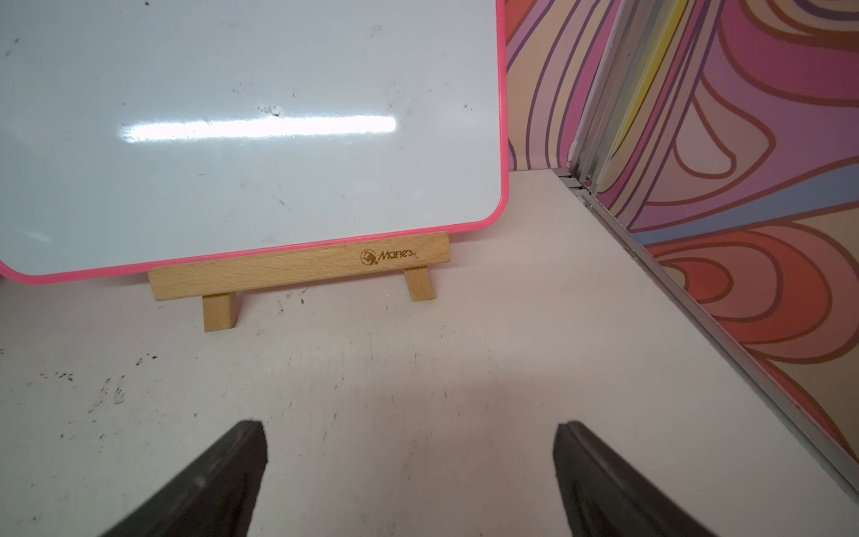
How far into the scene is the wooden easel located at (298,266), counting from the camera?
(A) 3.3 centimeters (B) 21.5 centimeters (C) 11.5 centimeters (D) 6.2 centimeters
B
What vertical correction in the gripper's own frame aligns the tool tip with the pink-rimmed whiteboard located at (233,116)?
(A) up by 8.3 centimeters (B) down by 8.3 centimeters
A
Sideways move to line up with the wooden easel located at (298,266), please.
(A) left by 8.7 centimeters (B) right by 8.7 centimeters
A
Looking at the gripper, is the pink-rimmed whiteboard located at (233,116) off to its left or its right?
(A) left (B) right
A
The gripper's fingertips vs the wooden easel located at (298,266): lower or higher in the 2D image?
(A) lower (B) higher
A
